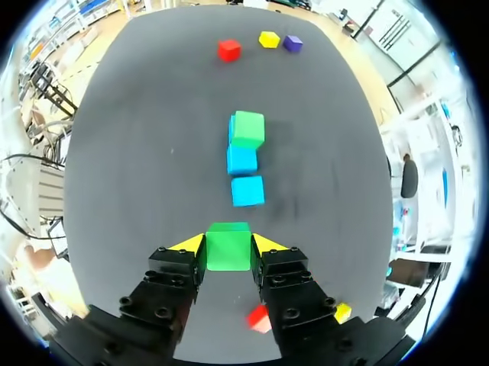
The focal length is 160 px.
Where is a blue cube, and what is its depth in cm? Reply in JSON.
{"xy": [247, 188], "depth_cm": 17.1}
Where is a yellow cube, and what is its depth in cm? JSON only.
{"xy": [272, 41], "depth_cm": 23.9}
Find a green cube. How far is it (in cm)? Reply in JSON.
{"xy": [248, 123], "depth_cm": 15.2}
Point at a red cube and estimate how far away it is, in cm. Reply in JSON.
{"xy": [228, 49], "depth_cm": 20.6}
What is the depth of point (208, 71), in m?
0.226
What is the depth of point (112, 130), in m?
0.189
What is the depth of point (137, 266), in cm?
16.5
